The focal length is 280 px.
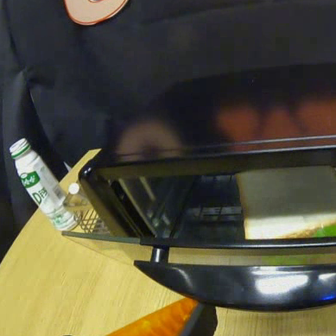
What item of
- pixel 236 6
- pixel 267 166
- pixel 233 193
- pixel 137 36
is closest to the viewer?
pixel 267 166

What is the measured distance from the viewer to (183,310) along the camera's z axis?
0.123 m

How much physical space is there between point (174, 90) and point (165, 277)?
23.4 centimetres

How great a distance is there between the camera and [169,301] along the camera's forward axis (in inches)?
11.21

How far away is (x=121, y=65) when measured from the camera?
70.1 centimetres

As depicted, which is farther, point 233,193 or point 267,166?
point 233,193

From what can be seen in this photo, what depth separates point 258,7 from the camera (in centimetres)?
46.9

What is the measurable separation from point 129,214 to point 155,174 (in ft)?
0.211

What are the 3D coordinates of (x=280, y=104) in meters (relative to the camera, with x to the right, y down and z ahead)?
(0.078, -0.054, 0.189)

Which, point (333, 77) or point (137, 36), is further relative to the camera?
point (137, 36)

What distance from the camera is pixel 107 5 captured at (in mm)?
602

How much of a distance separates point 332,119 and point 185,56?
1.737 ft

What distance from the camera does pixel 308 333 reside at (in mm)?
191

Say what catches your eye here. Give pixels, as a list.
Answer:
- bench (51, 288)

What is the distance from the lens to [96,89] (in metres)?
0.792

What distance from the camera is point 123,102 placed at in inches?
30.67

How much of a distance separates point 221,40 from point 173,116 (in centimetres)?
42.3

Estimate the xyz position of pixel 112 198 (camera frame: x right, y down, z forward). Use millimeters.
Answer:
(-44, 25, 217)
